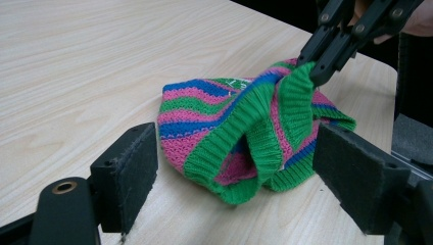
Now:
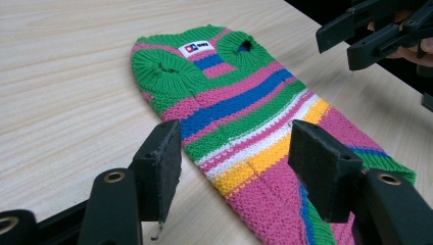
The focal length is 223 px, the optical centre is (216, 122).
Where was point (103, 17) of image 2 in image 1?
[66, 27]
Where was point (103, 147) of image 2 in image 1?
[71, 100]
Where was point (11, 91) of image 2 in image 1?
[1, 76]
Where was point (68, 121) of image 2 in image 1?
[44, 89]
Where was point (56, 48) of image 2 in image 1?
[31, 49]
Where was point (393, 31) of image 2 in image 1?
moved
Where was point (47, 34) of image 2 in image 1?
[23, 41]
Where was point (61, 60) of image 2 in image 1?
[36, 56]
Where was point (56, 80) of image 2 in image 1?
[33, 67]
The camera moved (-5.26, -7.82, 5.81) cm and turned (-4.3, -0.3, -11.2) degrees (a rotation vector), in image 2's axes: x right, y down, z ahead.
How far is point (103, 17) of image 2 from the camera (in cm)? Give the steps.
Match in image 1: (66, 27)
Lens distortion: small
Without the rotation = (66, 27) rotated by (4.3, 0.3, 11.2) degrees = (85, -22)
Parallax in y = -22 - 17 = -39 px
Pixels from centre = -22 - 122 = -144 px
Depth = (focal length * move down - pixels from centre * move ahead) / parallax = (223 * (-7.82) - (-144) * 5.81) / (-39) = (-1743.86 - (-836.64)) / (-39) = -907.22 / (-39) = 23.3 cm
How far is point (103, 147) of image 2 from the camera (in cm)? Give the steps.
Match in image 1: (71, 100)
Lens distortion: small
Without the rotation = (71, 100) rotated by (4.3, 0.3, 11.2) degrees = (79, 55)
Parallax in y = 55 - 147 = -92 px
Pixels from centre = 55 - 122 = -67 px
Depth = (focal length * move down - pixels from centre * move ahead) / parallax = (223 * (-7.82) - (-67) * 5.81) / (-92) = (-1743.86 - (-389.27)) / (-92) = -1354.59 / (-92) = 14.7 cm
